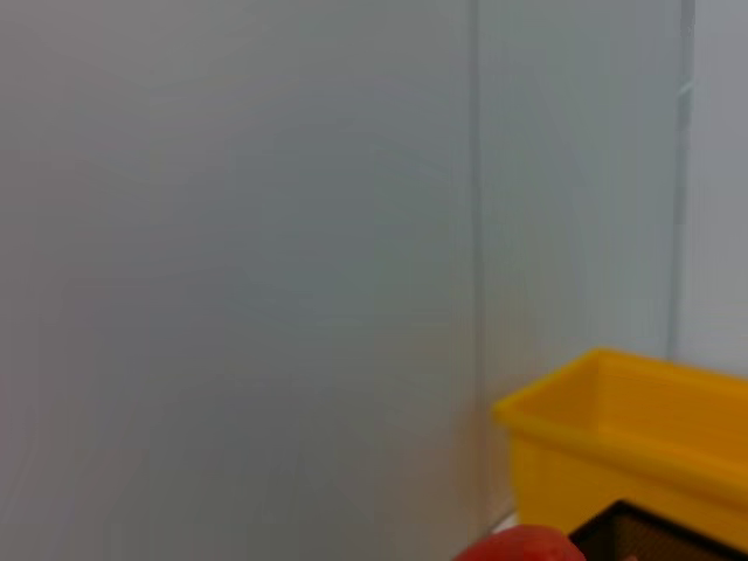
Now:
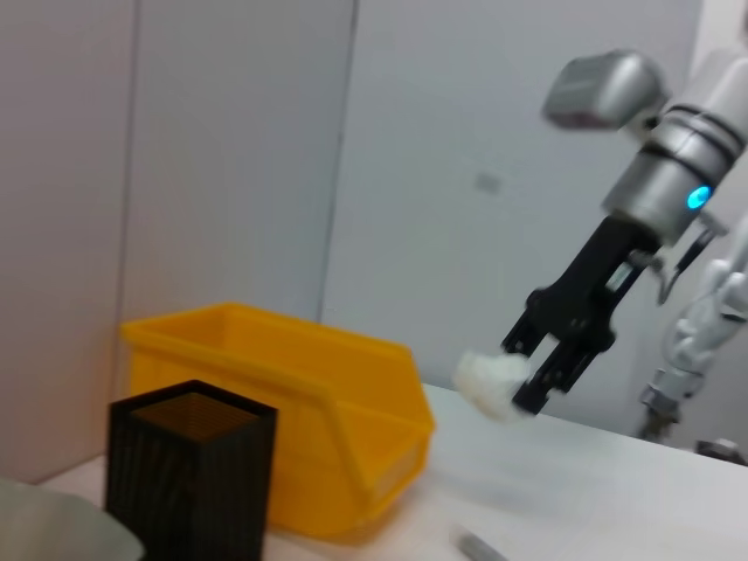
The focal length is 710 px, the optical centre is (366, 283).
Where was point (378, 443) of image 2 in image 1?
out of view
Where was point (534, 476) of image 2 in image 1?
out of view
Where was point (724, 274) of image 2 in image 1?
out of view
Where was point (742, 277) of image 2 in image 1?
out of view
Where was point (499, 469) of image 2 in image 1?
out of view
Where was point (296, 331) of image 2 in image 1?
[702, 385]
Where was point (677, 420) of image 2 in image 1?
out of view
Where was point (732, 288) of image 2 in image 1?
out of view
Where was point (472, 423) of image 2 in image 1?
out of view
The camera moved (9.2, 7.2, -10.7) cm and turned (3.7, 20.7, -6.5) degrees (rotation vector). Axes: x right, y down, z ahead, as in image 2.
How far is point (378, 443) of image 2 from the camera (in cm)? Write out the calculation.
In image 1: out of view, so can't triangulate
Depth ≈ 59.1 cm
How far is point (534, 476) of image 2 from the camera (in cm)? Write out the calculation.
In image 1: out of view, so can't triangulate
Depth ≈ 66.5 cm
